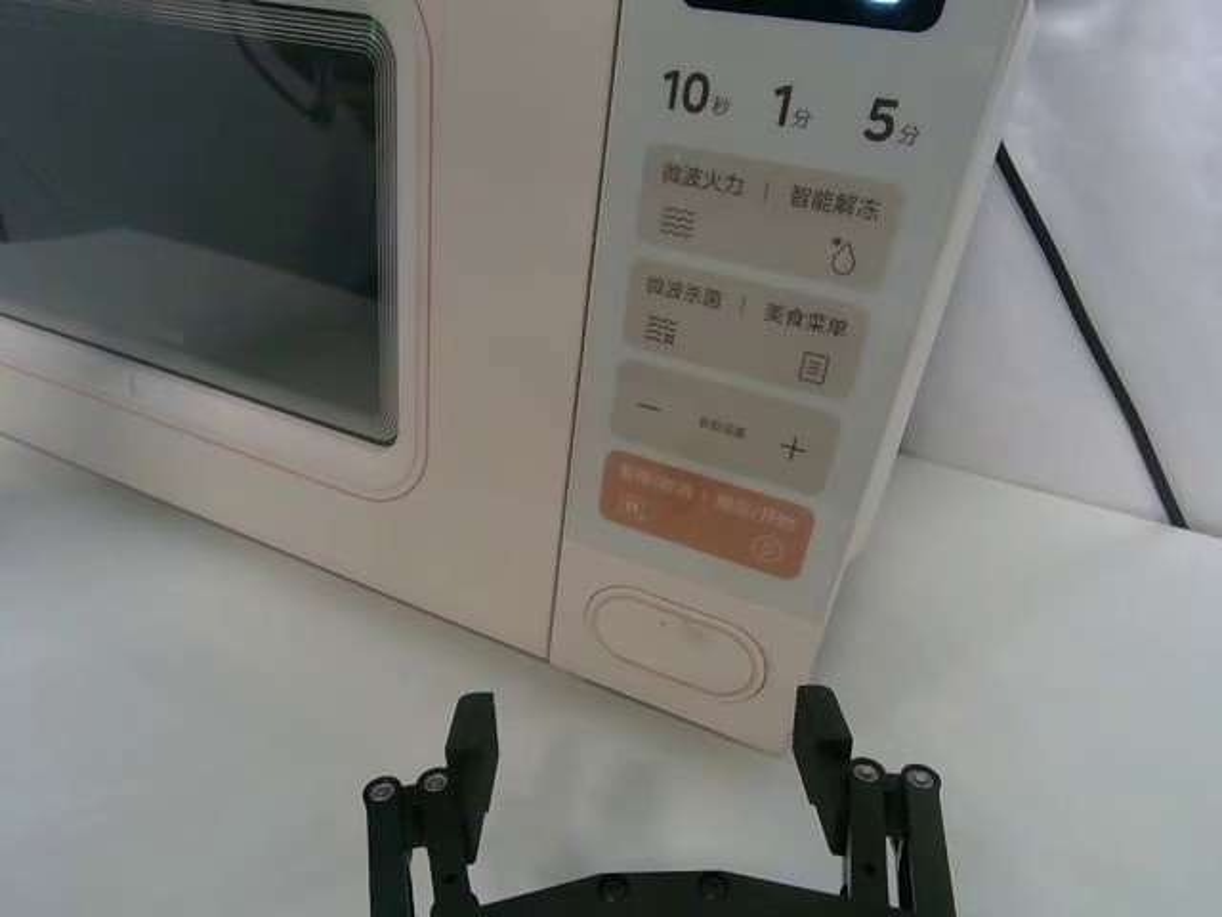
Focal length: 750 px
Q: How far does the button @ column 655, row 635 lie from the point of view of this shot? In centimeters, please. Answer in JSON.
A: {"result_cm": 22.9}
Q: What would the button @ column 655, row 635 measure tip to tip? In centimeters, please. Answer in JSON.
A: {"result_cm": 5.6}
